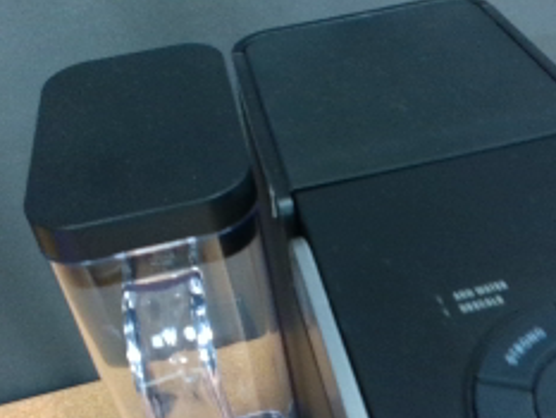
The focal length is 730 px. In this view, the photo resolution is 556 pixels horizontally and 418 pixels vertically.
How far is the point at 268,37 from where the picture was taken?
328mm

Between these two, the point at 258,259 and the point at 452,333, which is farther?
the point at 258,259

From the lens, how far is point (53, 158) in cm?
27.1

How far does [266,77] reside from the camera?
0.300 meters

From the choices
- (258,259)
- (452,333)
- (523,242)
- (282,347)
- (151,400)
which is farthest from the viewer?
(282,347)

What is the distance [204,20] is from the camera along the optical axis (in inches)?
18.35

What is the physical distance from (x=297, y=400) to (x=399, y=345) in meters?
0.157

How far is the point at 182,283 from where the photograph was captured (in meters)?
0.254

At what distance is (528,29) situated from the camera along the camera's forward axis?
0.529 meters

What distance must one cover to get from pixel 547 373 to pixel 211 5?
0.354m

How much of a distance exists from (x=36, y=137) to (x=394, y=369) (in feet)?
0.573

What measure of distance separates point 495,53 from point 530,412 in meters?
0.175

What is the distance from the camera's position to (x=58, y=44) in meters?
0.463

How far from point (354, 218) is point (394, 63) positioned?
10.0 cm

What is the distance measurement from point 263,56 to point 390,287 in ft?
0.494

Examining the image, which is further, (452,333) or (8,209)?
(8,209)

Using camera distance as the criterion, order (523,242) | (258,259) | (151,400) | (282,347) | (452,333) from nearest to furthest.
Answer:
(452,333), (523,242), (151,400), (258,259), (282,347)

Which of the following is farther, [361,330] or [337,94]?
[337,94]

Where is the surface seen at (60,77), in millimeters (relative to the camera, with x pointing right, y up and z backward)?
(-92, 56, -321)

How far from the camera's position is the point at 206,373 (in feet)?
0.781

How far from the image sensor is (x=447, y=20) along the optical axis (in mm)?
321

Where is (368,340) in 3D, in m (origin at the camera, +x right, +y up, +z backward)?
(0.023, -0.033, -0.183)

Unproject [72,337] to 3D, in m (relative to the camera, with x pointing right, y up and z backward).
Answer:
(-0.157, -0.099, -0.576)
